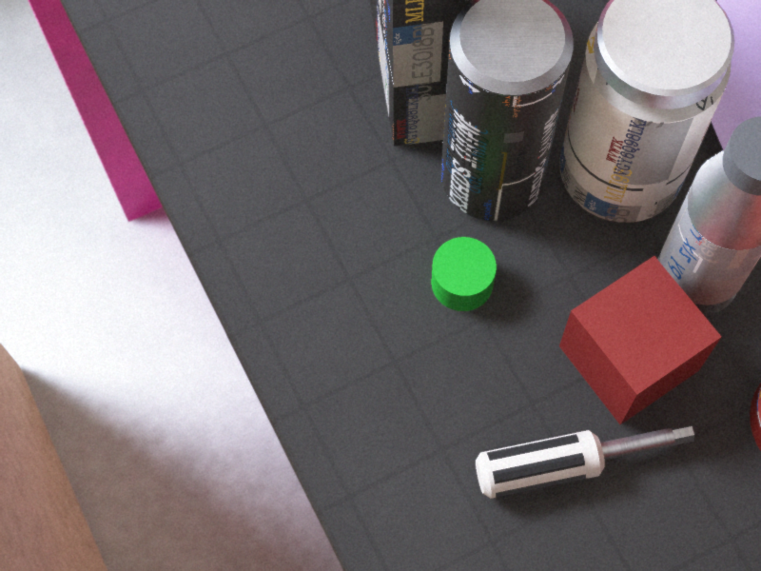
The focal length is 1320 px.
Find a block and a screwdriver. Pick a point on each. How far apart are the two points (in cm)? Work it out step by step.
Block: pixel (637, 339), depth ~ 60.2 cm
Screwdriver: pixel (562, 459), depth ~ 60.8 cm
Offset across the image ~ 6.5 cm
Depth offset = 60.8 - 60.2 = 0.6 cm
Straight-line distance = sqrt(offset across the image**2 + depth offset**2) = sqrt(6.5**2 + 0.6**2) = 6.5 cm
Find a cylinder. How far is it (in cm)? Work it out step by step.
Position in the image: (463, 273)
Edges: (464, 237), (464, 310)
Size in pixels = 310 - 237 = 73 px
True size ~ 3.6 cm
Depth = focal length * true size / size in pixels = 1320 * 3.6 / 73 = 65.1 cm
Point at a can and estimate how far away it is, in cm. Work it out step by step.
Position in the image: (502, 104)
Edges: (445, 105), (559, 113)
Size in pixels = sqrt((559 - 445)**2 + (113 - 105)**2) = 114 px
True size ~ 5.1 cm
Depth = focal length * true size / size in pixels = 1320 * 5.1 / 114 = 59.1 cm
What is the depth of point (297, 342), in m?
0.656
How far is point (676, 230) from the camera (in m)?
0.613
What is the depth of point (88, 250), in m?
1.556
